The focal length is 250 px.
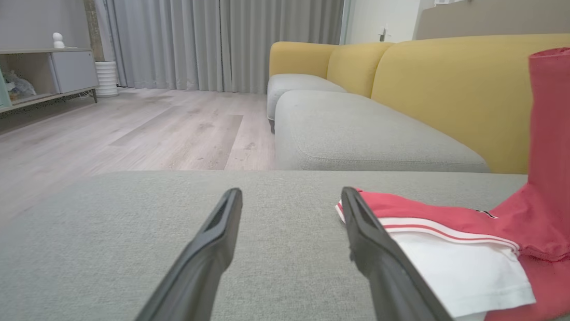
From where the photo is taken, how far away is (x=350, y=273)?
0.720ft

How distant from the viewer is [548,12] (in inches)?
33.17

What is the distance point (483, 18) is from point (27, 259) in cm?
165.4

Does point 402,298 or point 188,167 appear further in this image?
point 188,167

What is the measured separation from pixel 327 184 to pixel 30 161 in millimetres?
1606

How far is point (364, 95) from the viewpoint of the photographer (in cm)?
169.2

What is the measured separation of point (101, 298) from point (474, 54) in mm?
1102

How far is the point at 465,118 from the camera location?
32.05 inches

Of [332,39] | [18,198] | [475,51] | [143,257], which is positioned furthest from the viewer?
[332,39]

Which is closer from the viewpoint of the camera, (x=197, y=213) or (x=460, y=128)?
(x=197, y=213)

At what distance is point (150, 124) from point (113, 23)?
2264 millimetres

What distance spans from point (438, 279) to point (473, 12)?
1516 mm

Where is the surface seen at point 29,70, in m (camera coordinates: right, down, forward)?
(-2.000, -0.704, 1.951)

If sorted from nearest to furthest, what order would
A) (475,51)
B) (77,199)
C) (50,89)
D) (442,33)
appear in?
(77,199) → (475,51) → (442,33) → (50,89)

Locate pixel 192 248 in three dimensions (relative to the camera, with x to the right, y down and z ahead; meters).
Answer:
(-0.027, 0.025, 0.072)

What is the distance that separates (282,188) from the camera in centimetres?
36.8

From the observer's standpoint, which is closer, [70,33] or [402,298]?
[402,298]

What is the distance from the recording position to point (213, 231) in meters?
0.078

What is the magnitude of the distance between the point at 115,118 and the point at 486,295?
2.443 meters

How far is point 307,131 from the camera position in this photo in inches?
29.83

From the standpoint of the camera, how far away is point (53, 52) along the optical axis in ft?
6.419

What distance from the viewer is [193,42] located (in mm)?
3362

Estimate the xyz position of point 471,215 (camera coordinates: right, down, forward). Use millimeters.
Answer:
(203, 59, 264)
